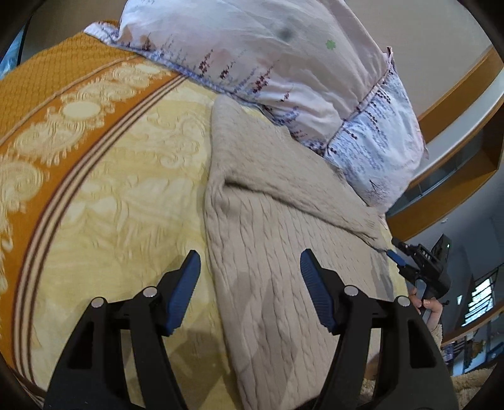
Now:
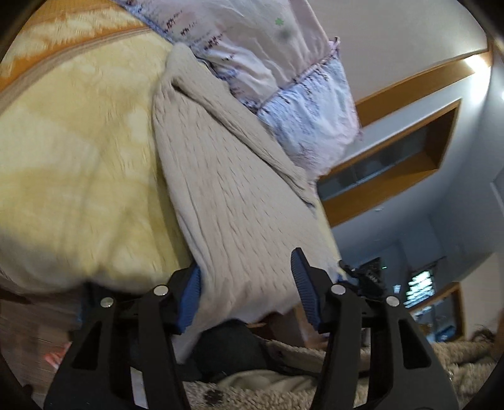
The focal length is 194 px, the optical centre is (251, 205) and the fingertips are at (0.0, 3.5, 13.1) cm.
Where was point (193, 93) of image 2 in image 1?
[252, 182]
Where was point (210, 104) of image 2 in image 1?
[276, 189]
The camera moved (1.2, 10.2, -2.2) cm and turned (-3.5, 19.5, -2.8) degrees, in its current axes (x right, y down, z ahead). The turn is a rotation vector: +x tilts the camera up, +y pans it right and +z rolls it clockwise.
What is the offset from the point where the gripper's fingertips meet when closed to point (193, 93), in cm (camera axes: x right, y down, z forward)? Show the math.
Same point in image 1: (252, 182)
Lens distortion: too large to triangulate
Depth ≈ 20.0 cm
Right of the camera ≈ -7.1 cm
Down from the camera ≈ -13.7 cm
From the fingertips = (right, down, depth) - fingertips = (-7.1, -13.7, 20.0) - (0.0, 3.5, 13.1) = (-7.1, -17.2, 6.9) cm
Between the fingers? no
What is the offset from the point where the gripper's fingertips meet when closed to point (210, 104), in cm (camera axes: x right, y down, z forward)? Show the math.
Same point in image 1: (276, 189)
Lens distortion: too large to triangulate
Depth ≈ 22.9 cm
Right of the camera ≈ -5.4 cm
Down from the camera ≈ -13.5 cm
From the fingertips = (right, down, depth) - fingertips = (-5.4, -13.5, 22.9) - (0.0, 3.5, 13.1) = (-5.4, -17.0, 9.8) cm
Between the fingers? no
